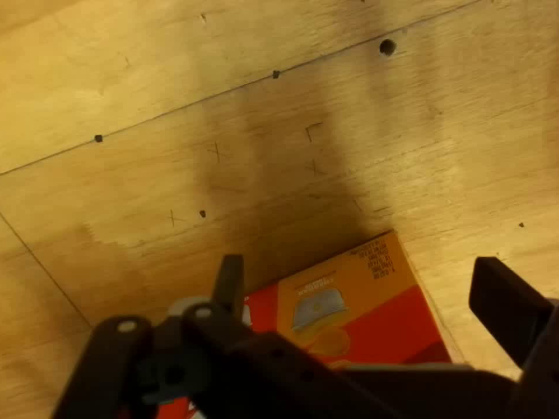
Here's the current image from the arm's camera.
Operator: quick q: the surface at (x=101, y=44) under 600 mm from the cam?
1) No
2) Yes
Robot: 2
Operator: How far into the scene is the surface at (x=48, y=50), counting from the camera?
1) 380 mm
2) 261 mm
3) 179 mm
4) 123 mm
Robot: 2
Operator: Work out how far the surface at (x=80, y=45) is from the camera's viewpoint.
1) 439 mm
2) 259 mm
Robot: 2
Operator: need distance the surface at (x=495, y=199) to the surface at (x=80, y=45)
1) 512 mm
2) 886 mm
3) 296 mm
4) 1533 mm
Robot: 3
Operator: What is the distance between the camera and the surface at (x=555, y=154)?
1) 101 mm
2) 172 mm
3) 492 mm
4) 291 mm
Robot: 4
Operator: Compute the depth of the surface at (x=18, y=176) in camera coordinates.
1) 191 mm
2) 301 mm
Robot: 2
Operator: Camera-to-surface at (x=21, y=317) range?
1) 689 mm
2) 191 mm
3) 363 mm
Robot: 3
Operator: Estimate depth: the surface at (x=495, y=199).
1) 155 mm
2) 308 mm
Robot: 2
